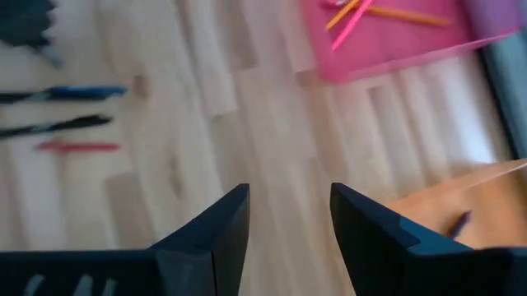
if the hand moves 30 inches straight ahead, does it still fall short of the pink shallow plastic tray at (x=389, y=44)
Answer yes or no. no
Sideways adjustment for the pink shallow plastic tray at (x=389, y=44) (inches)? right: 6.4 inches
